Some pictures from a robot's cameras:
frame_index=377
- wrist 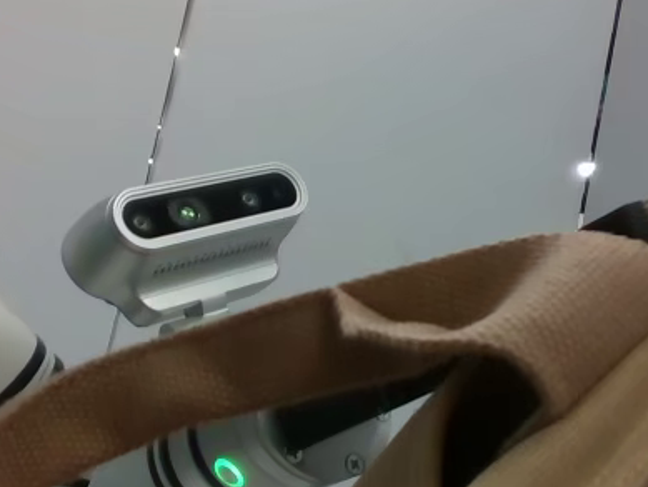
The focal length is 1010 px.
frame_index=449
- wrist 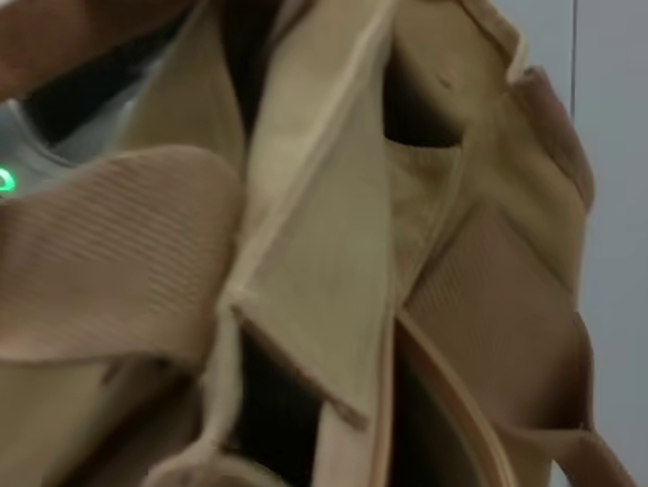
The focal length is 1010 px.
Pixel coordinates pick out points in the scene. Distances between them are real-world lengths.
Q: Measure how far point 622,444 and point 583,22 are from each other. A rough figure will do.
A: around 12 in
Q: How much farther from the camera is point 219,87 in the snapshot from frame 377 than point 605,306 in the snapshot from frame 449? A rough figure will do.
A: 5 in
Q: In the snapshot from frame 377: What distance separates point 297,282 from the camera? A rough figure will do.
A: around 34 in
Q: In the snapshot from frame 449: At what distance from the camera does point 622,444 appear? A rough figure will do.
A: around 28 in
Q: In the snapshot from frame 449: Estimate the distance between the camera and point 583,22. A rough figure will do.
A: around 29 in
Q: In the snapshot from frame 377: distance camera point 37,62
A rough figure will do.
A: around 32 in
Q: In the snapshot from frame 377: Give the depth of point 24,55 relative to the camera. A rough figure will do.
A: around 32 in
